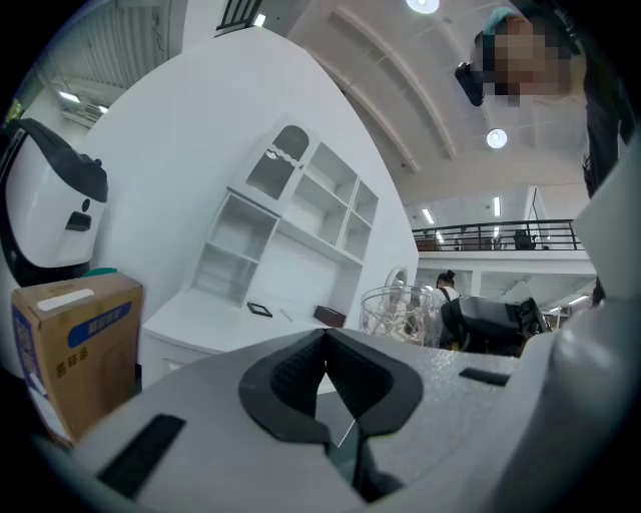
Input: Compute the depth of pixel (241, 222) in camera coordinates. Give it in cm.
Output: 85.9 cm.
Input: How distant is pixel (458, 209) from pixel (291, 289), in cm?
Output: 536.0 cm.
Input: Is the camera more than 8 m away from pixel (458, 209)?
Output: No.
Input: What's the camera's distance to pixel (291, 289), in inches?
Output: 41.6 in.
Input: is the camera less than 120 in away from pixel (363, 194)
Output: Yes.
